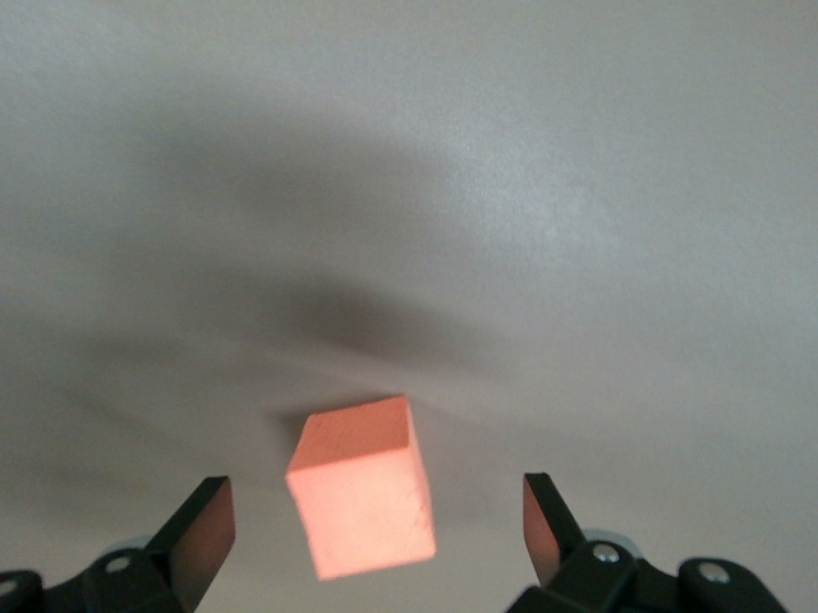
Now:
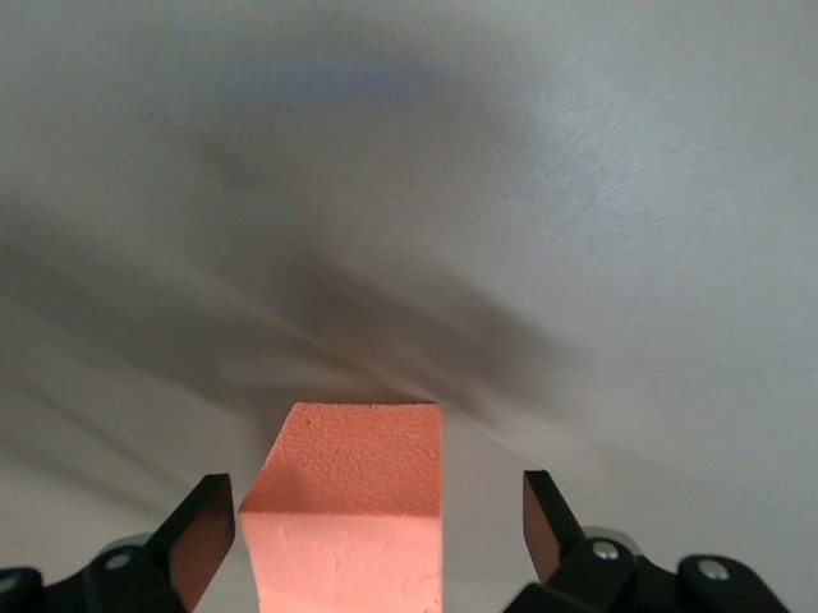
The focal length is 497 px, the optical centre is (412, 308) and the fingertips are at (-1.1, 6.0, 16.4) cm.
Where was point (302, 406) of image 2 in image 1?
[318, 411]
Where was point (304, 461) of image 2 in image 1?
[320, 444]
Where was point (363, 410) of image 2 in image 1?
[356, 409]
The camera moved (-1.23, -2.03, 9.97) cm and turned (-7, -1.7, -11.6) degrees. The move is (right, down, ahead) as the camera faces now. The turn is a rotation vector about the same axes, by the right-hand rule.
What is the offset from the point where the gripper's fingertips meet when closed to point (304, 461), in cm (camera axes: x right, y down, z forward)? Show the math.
Match in image 1: (320, 444)
Lens distortion: small
With the camera's turn undone = (320, 444) rotated by (7, 1.7, 11.6) degrees = (318, 361)
Parallax in y = 361 - 461 = -100 px
Pixels from centre = 361 - 308 = 53 px
Depth = (focal length · move down - pixels from centre · move ahead) / parallax = (497 · (-2.03) - 53 · 9.97) / (-100) = (-1008.91 - 528.41) / (-100) = -1537.32 / (-100) = 15.4 cm
Right of the camera = (x - centre x) · depth / focal length = (304 - 412) · 15.4 / 497 = -3.3 cm
Down from the camera = (y - centre y) · depth / focal length = (461 - 308) · 15.4 / 497 = 4.7 cm
From the fingertips = (right, down, depth) - fingertips = (-3.3, 4.7, 15.4) - (-1.1, 6.0, 16.4) = (-2.2, -1.3, -1.0) cm
Between the fingers? maybe
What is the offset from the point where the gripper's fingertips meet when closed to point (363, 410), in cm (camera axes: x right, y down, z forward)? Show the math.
Match in image 1: (356, 409)
Lens distortion: small
With the camera's turn undone = (356, 409) rotated by (7, 1.7, 11.6) degrees = (359, 336)
Parallax in y = 336 - 410 = -74 px
Pixels from centre = 336 - 308 = 28 px
Depth = (focal length · move down - pixels from centre · move ahead) / parallax = (497 · (-2.03) - 28 · 9.97) / (-74) = (-1008.91 - 279.16) / (-74) = -1288.07 / (-74) = 17.4 cm
Right of the camera = (x - centre x) · depth / focal length = (363 - 412) · 17.4 / 497 = -1.7 cm
Down from the camera = (y - centre y) · depth / focal length = (410 - 308) · 17.4 / 497 = 3.6 cm
From the fingertips = (right, down, depth) - fingertips = (-1.7, 3.6, 17.4) - (-1.1, 6.0, 16.4) = (-0.6, -2.4, 1.0) cm
Between the fingers? no
